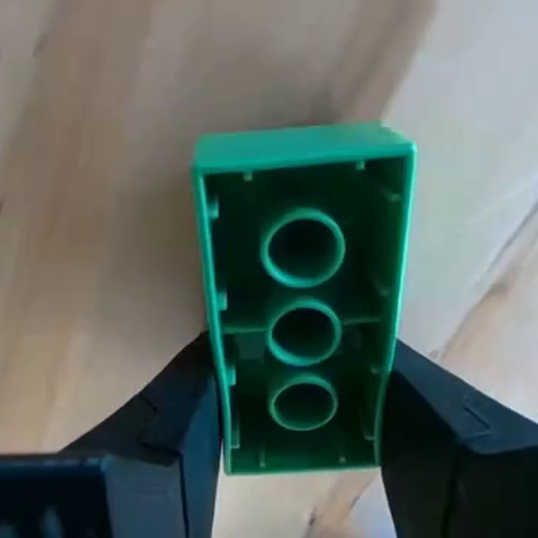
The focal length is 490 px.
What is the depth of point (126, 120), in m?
0.086
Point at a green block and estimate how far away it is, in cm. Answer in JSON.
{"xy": [304, 187], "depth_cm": 7.8}
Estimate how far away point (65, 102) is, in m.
0.084
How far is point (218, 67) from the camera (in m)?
0.083
